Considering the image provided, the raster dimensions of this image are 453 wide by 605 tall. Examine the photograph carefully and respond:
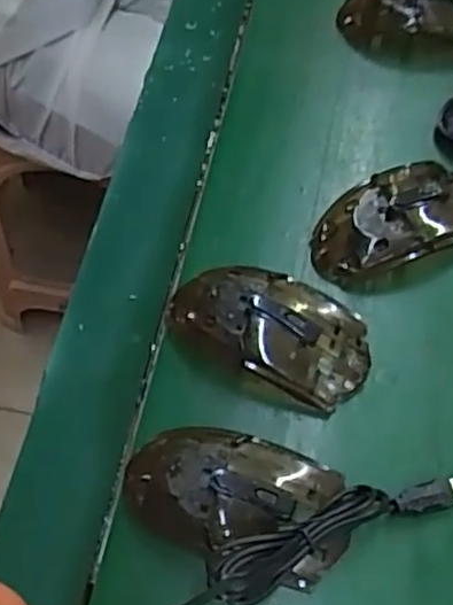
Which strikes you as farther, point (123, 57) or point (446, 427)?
point (123, 57)

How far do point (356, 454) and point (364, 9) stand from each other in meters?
0.31

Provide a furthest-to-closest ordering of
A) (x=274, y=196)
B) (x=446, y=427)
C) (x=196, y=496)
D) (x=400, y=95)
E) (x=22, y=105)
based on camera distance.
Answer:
(x=22, y=105) > (x=400, y=95) > (x=274, y=196) > (x=446, y=427) > (x=196, y=496)

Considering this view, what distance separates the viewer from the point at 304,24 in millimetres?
527

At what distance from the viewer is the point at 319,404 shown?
0.38 metres

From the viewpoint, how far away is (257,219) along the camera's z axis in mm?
440

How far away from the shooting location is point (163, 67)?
49.6 centimetres

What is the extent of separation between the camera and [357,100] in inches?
19.53

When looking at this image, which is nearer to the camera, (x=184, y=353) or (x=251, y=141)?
(x=184, y=353)

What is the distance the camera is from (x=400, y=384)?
39.0 cm

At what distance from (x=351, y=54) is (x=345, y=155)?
0.09m

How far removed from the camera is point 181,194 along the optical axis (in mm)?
447

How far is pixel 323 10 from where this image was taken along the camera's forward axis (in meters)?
0.53

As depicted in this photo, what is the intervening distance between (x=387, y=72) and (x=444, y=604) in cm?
34.8

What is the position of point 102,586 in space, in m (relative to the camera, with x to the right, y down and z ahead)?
(-0.059, 0.133, 0.331)

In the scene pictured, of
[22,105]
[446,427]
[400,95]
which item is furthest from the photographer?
[22,105]

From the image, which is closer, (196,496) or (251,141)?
(196,496)

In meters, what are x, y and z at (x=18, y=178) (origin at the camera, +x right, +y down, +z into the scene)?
(-0.426, -0.251, 1.544)

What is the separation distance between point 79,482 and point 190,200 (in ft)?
0.61

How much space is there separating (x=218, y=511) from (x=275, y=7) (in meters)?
0.37

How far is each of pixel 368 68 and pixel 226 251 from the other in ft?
0.59

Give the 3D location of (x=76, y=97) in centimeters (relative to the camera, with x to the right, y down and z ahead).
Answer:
(-15.9, -21.6, 80.5)

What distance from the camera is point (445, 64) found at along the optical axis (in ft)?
1.67
